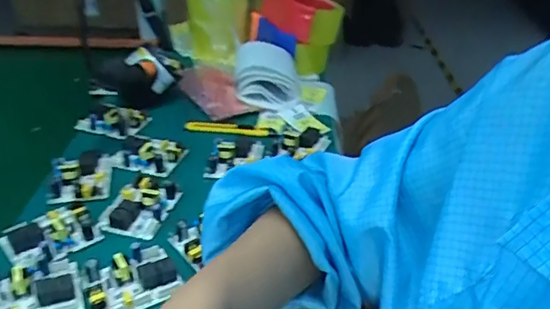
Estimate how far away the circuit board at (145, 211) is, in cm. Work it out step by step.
Endpoints: (98, 225), (182, 192)
True span ≈ 9.7 cm
Span in the image = √((182 - 98)² + (225 - 192)²) = 90 px
Focal length ≈ 500 px
Depth = focal length · true span / span in the image = 500 · 9.7 / 90 = 53.9 cm
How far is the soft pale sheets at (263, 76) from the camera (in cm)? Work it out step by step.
Endpoints: (267, 42), (267, 109)
True span ≈ 10.5 cm
Span in the image = 109 - 42 = 67 px
Depth = focal length · true span / span in the image = 500 · 10.5 / 67 = 78.4 cm
